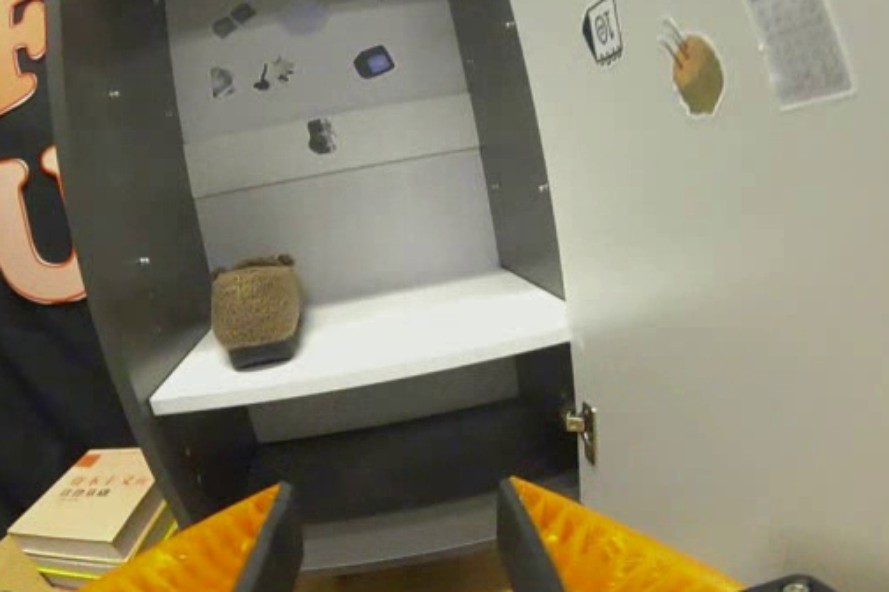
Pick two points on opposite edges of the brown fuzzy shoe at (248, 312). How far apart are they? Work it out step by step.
Physical span ≈ 7.2 cm
Edges: (211, 319), (302, 304)
Span in the image = √((302 - 211)² + (319 - 304)²) = 92 px
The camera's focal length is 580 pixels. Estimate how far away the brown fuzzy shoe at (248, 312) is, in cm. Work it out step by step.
Depth = focal length · physical span / span in the image = 580 · 7.2 / 92 = 45.4 cm
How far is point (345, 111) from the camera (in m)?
0.64
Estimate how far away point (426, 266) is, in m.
0.67
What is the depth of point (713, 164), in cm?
21.2
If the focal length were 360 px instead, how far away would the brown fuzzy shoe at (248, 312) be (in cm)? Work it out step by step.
Depth = focal length · physical span / span in the image = 360 · 7.2 / 92 = 28.2 cm
